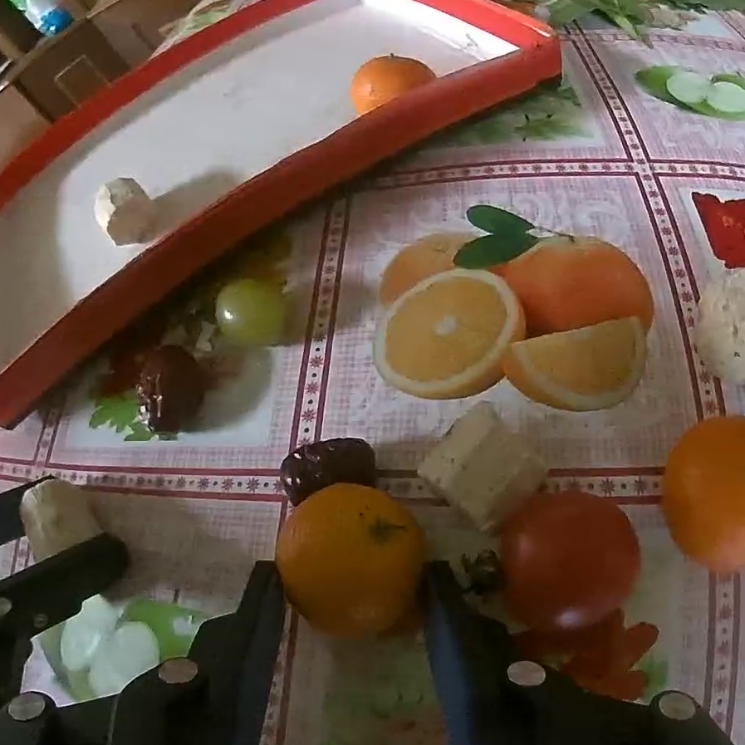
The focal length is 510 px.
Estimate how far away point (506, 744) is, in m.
0.062
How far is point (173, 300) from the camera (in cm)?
19.2
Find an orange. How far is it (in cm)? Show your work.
Position in the image: (351, 551)
Edges: (332, 633), (365, 486)
Span in the image = √((365 - 332)² + (633 - 486)²) = 151 px
Real span ≈ 3.4 cm
Depth = focal length × real span / span in the image = 510 × 3.4 / 151 = 11.5 cm
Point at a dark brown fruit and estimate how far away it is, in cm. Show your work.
Position in the image: (315, 465)
Edges: (280, 479), (374, 456)
Span in the image = √((374 - 280)² + (479 - 456)²) = 97 px
Real span ≈ 2.6 cm
Depth = focal length × real span / span in the image = 510 × 2.6 / 97 = 13.7 cm
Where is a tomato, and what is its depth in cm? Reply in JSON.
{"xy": [568, 544], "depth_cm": 9.7}
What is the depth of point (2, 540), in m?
0.153
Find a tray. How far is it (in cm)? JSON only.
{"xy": [236, 124], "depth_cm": 21.9}
